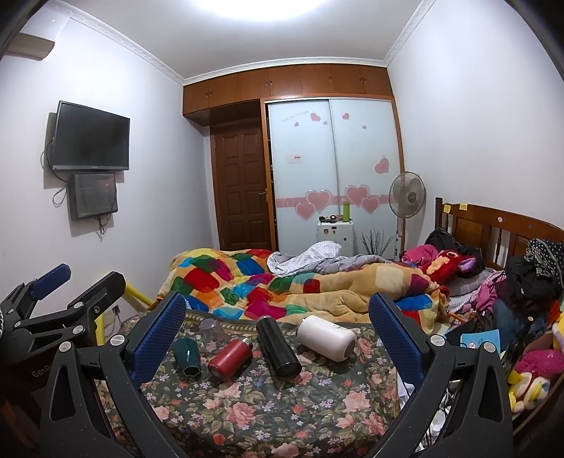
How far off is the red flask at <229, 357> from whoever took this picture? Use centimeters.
Roughly 43.2cm.
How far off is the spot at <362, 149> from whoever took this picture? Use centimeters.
Roughly 210.3cm.
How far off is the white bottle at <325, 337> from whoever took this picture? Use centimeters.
Roughly 44.5cm.
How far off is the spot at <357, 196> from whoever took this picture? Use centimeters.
Roughly 221.3cm.
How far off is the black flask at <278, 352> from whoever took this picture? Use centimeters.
Roughly 43.3cm.
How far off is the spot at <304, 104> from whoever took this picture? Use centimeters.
Roughly 210.0cm.
